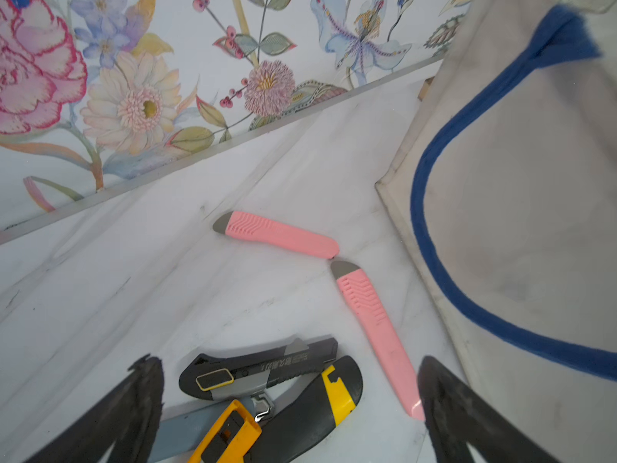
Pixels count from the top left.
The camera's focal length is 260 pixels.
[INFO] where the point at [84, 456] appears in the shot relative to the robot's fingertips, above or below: below
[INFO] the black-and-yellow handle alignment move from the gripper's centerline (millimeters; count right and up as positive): [+16, -166]
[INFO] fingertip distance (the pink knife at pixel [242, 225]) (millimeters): 241
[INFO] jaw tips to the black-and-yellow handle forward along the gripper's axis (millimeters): 75
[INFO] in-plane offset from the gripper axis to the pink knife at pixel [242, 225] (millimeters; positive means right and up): [-61, -58]
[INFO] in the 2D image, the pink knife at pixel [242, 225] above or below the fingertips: above
